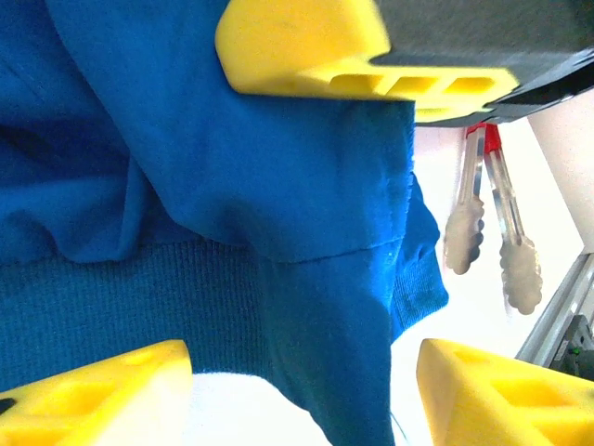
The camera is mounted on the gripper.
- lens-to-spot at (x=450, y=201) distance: 14 inches.
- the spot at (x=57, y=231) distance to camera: 4 inches.
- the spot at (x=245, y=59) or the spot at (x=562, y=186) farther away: The spot at (x=562, y=186).
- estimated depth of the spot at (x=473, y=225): 12 inches.
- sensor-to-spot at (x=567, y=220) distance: 22 inches.
